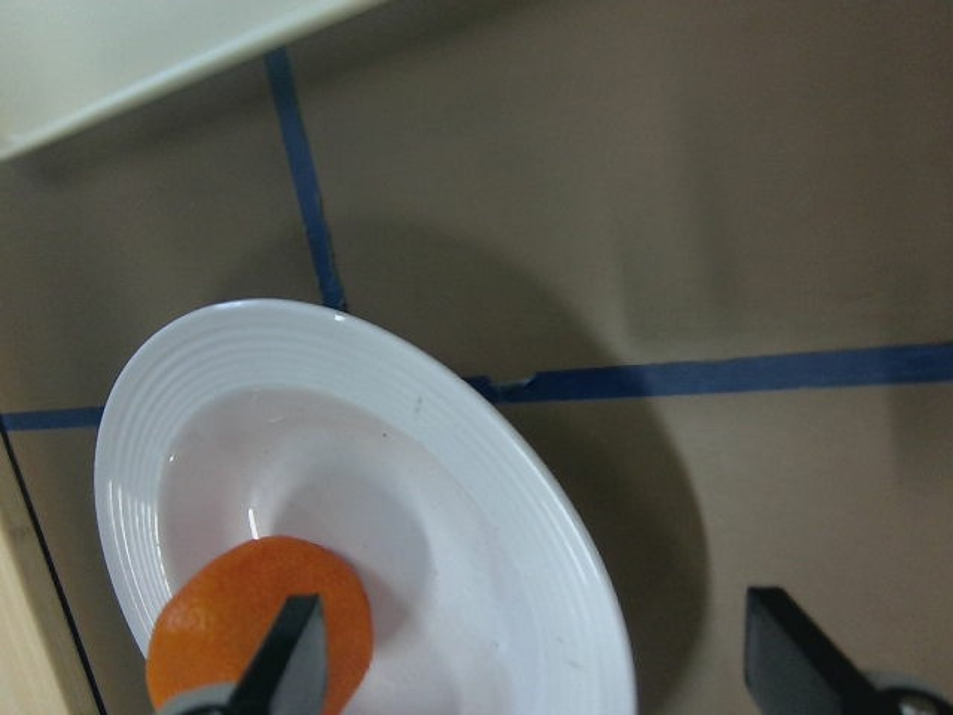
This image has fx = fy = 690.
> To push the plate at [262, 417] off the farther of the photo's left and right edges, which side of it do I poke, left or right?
left
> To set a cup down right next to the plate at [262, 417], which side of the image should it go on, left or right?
left
